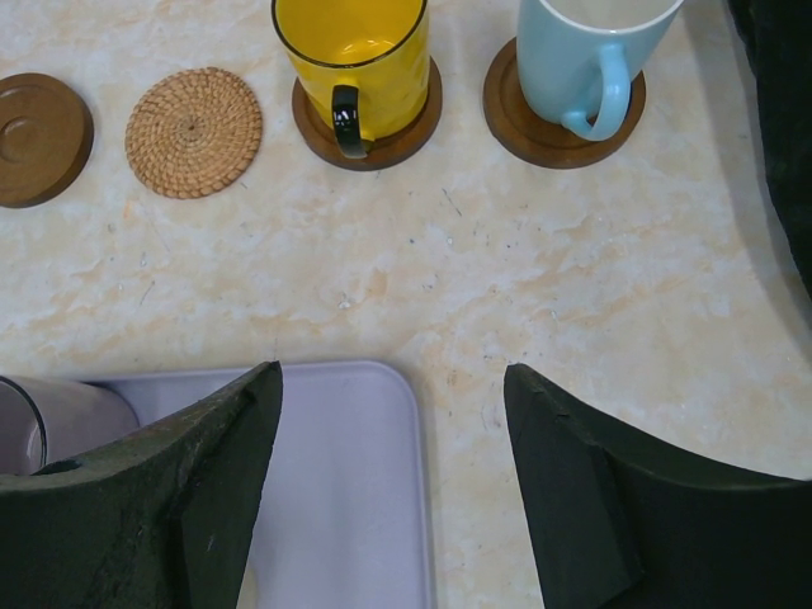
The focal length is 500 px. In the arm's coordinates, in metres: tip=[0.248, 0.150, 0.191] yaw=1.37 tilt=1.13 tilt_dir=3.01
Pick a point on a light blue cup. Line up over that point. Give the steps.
Light blue cup: pixel (579, 66)
Spot straight below the gripper: (432, 409)
Gap right in the image ≈ 0.084 m
Gap up in the image ≈ 0.172 m
Image right, in the arm's axes = (cos(yaw), sin(yaw)) = (cos(1.37), sin(1.37)) = (0.199, 0.980)
Image up, in the arm's axes = (-sin(yaw), cos(yaw)) = (-0.980, 0.199)
Move = gap right · image right + gap up · image up = 0.084 · (0.199, 0.980) + 0.172 · (-0.980, 0.199) = (-0.152, 0.117) m
New position = tip + move = (0.248, 0.150) + (-0.152, 0.117) = (0.096, 0.267) m
Distance to move = √((-0.152)² + 0.117²) = 0.192 m
Lined up before moving (within 0.02 m)? 0.192 ≥ 0.02, so no
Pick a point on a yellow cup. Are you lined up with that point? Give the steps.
Yellow cup: pixel (357, 51)
Spot straight below the gripper: (432, 409)
Gap right in the image ≈ -0.050 m
Gap up in the image ≈ 0.249 m
Image right, in the arm's axes = (cos(yaw), sin(yaw)) = (cos(1.37), sin(1.37)) = (0.199, 0.980)
Image up, in the arm's axes = (-sin(yaw), cos(yaw)) = (-0.980, 0.199)
Move = gap right · image right + gap up · image up = -0.050 · (0.199, 0.980) + 0.249 · (-0.980, 0.199) = (-0.254, 0.001) m
New position = tip + move = (0.248, 0.150) + (-0.254, 0.001) = (-0.006, 0.151) m
Distance to move = √((-0.254)² + 0.001²) = 0.254 m
Lined up (within 0.02 m)? 0.254 ≥ 0.02, so no
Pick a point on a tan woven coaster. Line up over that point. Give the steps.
Tan woven coaster: pixel (196, 126)
Spot straight below the gripper: (432, 409)
Gap right in the image ≈ -0.175 m
Gap up in the image ≈ 0.207 m
Image right, in the arm's axes = (cos(yaw), sin(yaw)) = (cos(1.37), sin(1.37)) = (0.199, 0.980)
Image up, in the arm's axes = (-sin(yaw), cos(yaw)) = (-0.980, 0.199)
Move = gap right · image right + gap up · image up = -0.175 · (0.199, 0.980) + 0.207 · (-0.980, 0.199) = (-0.238, -0.130) m
New position = tip + move = (0.248, 0.150) + (-0.238, -0.130) = (0.010, 0.020) m
Distance to move = √((-0.238)² + (-0.130)²) = 0.271 m
Lined up before moving (within 0.02 m)? 0.271 ≥ 0.02, so no
